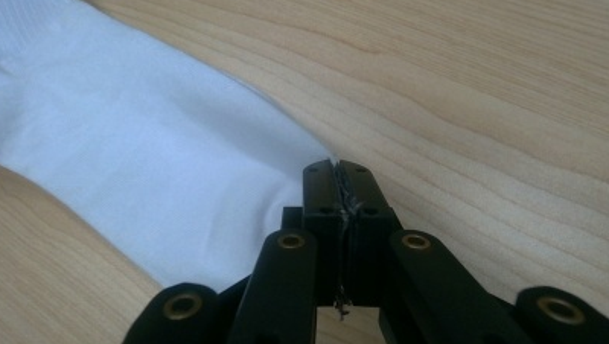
Prompt: How far apart are the surface at x=323, y=72 and the surface at x=608, y=198 in real space, point to point in mm? Use a full sentence.
Response: The actual distance between the surface at x=323, y=72 and the surface at x=608, y=198 is close to 123 mm.

Prompt: How far does the camera sit from the surface at x=195, y=128 in mm? Use a full sentence.
Response: The surface at x=195, y=128 appears at a camera distance of 142 mm.

Prompt: Guess how far the surface at x=95, y=154 is from the lens. Measure in mm. Use a full sentence.
Response: Measured from the camera, the surface at x=95, y=154 is 145 mm away.

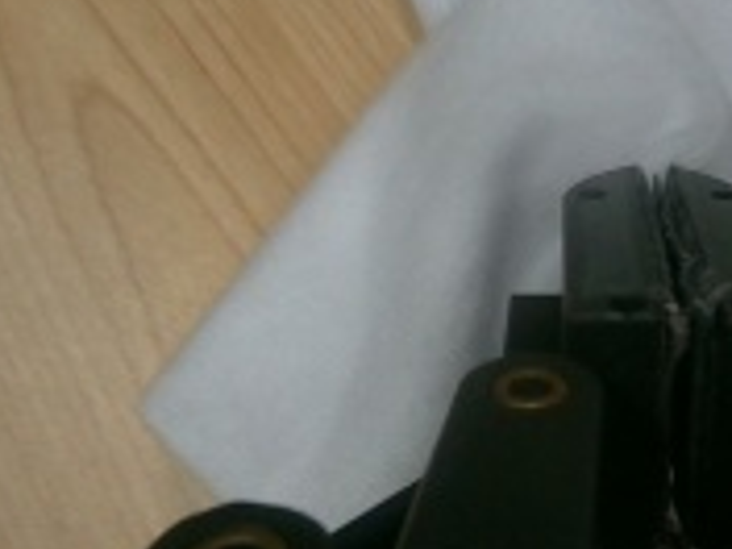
Prompt: How far apart are the surface at x=110, y=459 and the surface at x=659, y=426 in real space, point to point in mm? Use a full sentence.
Response: The actual distance between the surface at x=110, y=459 and the surface at x=659, y=426 is close to 76 mm.

Prompt: How far does the camera sit from the surface at x=97, y=176 in mm? Use a full sentence.
Response: The surface at x=97, y=176 appears at a camera distance of 137 mm.

Prompt: Guess how far the surface at x=110, y=459 is from the lens. Measure in mm. Use a full sentence.
Response: Measured from the camera, the surface at x=110, y=459 is 127 mm away.

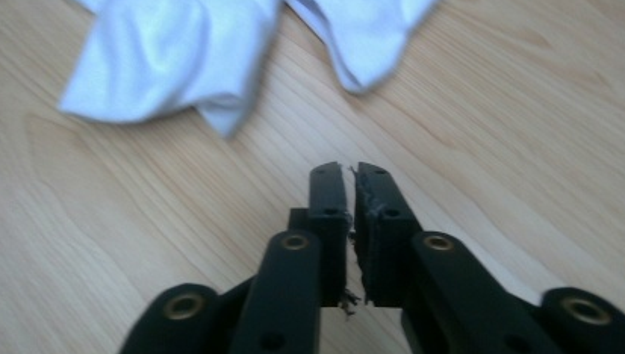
Prompt: How far apart are the surface at x=29, y=56 and the surface at x=460, y=235 in real space, point to point in mm? Use a full sentence.
Response: The actual distance between the surface at x=29, y=56 and the surface at x=460, y=235 is close to 219 mm.

Prompt: How far does the camera sit from the surface at x=542, y=197 in mm? Use a full sentence.
Response: The surface at x=542, y=197 appears at a camera distance of 149 mm.

Prompt: Guess how far the surface at x=463, y=262 is from the lens. Measure in mm. Use a full sentence.
Response: Measured from the camera, the surface at x=463, y=262 is 65 mm away.

